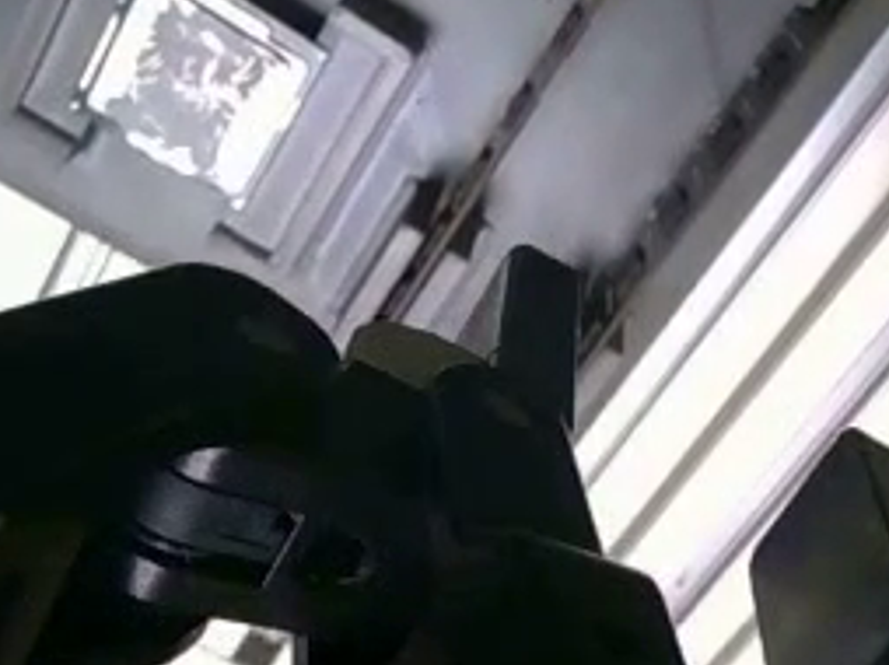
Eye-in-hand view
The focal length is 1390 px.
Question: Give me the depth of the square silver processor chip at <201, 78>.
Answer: 0.26 metres

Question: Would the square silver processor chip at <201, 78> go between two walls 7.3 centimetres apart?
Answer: yes

